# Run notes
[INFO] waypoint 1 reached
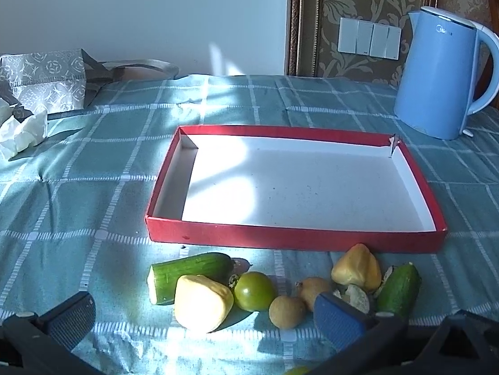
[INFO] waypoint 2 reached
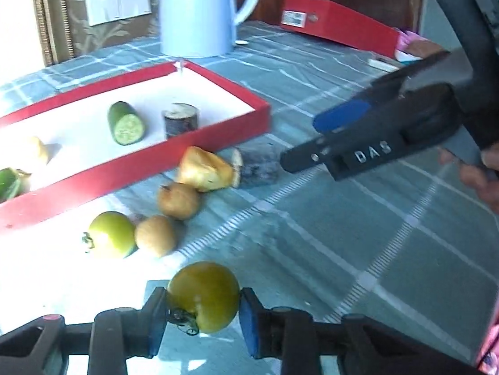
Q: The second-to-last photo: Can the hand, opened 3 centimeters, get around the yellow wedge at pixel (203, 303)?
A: no
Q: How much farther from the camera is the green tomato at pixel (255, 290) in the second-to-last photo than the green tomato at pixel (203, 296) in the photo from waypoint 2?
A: 12.2 centimeters
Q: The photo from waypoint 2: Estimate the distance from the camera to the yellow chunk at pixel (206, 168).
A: 26.0 centimeters
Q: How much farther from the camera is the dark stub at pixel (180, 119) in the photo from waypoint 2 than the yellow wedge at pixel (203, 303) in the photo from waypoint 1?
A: 6.1 centimeters
